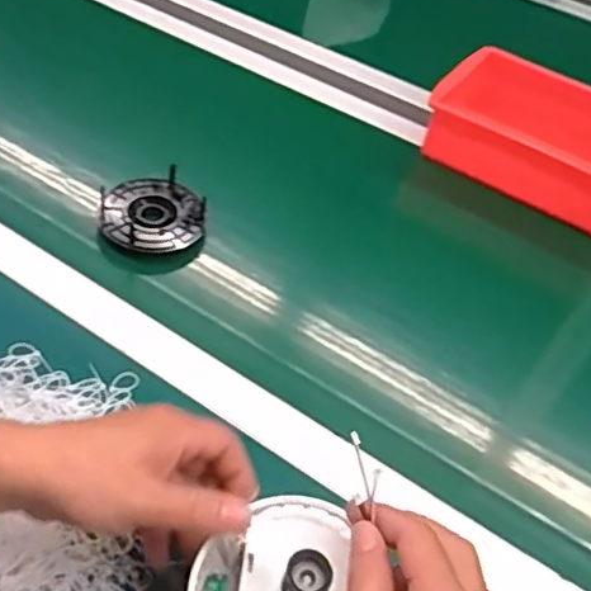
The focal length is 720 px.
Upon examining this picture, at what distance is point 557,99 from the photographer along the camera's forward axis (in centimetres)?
85.8

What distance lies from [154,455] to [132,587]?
0.395 feet

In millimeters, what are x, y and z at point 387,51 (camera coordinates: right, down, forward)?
(161, -433, 1275)

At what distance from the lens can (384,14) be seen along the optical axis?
122.0cm

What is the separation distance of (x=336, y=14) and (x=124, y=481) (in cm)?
103.9

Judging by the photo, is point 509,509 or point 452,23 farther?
point 452,23

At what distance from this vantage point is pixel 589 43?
117.9cm

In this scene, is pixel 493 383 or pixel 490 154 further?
pixel 493 383

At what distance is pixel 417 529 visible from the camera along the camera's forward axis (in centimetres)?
37.0

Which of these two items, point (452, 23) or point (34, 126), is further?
point (34, 126)

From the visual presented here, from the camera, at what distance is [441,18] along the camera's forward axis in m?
1.247

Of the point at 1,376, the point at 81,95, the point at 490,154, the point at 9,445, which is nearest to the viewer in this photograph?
the point at 9,445

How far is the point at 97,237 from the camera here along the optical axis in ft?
2.261

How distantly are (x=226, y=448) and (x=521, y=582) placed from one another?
0.285 m

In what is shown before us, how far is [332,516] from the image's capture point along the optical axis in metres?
0.438

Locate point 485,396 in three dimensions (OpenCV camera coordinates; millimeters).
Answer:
(270, 143, 1078)

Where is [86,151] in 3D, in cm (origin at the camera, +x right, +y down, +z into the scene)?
(-43.7, -30.1, 146.8)

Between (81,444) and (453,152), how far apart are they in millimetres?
577

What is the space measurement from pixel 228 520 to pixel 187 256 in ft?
1.035

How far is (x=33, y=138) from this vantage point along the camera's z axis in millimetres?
1551

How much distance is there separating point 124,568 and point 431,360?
2.346ft

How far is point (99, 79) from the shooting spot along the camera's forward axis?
1285 mm

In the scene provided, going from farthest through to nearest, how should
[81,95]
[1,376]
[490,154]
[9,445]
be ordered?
[81,95], [490,154], [1,376], [9,445]
